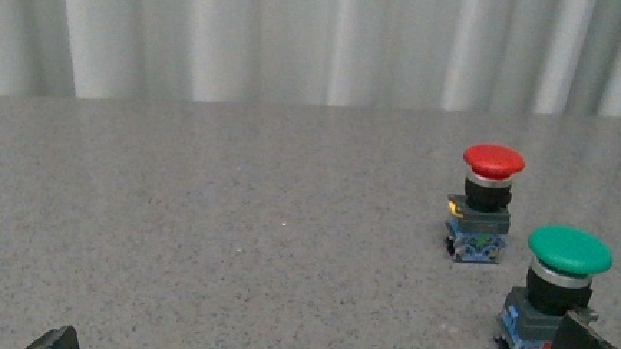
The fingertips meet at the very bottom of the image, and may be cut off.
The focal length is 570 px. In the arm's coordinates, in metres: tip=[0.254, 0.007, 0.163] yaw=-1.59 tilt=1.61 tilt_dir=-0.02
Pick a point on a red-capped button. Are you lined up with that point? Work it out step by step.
Red-capped button: at (494, 161)
Where the gripper would land if lowered straight down: below the picture
Offset right in the picture ~ 0.150 m
Offset up in the picture ~ 0.261 m
Picture right, in the arm's axes = (cos(yaw), sin(yaw)) = (cos(-1.59), sin(-1.59)) = (-0.019, -1.000)
Picture up, in the arm's axes = (-sin(yaw), cos(yaw)) = (1.000, -0.019)
Move = offset right * picture right + offset up * picture up = 0.150 * (-0.019, -1.000) + 0.261 * (1.000, -0.019) = (0.258, -0.155) m
Target = tip + move = (0.254, 0.007) + (0.258, -0.155) = (0.512, -0.148) m
Distance to move = sqrt(0.258**2 + (-0.155)**2) = 0.301 m
Lined up (within 0.02 m)? 0.301 >= 0.02, so no
